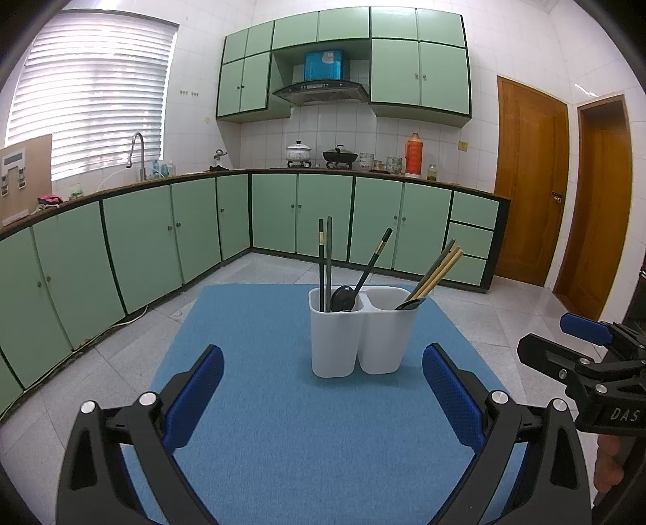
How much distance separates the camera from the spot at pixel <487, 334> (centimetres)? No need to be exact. Roughly 122 centimetres.
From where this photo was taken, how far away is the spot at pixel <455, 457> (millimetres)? Roughly 212 millimetres.
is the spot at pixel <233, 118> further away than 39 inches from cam Yep.
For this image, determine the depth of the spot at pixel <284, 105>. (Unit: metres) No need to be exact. Roughly 1.95 metres.
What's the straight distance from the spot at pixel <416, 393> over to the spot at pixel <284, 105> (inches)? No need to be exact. Roughly 98 inches.
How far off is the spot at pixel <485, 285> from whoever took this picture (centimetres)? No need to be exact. Roughly 162 centimetres.
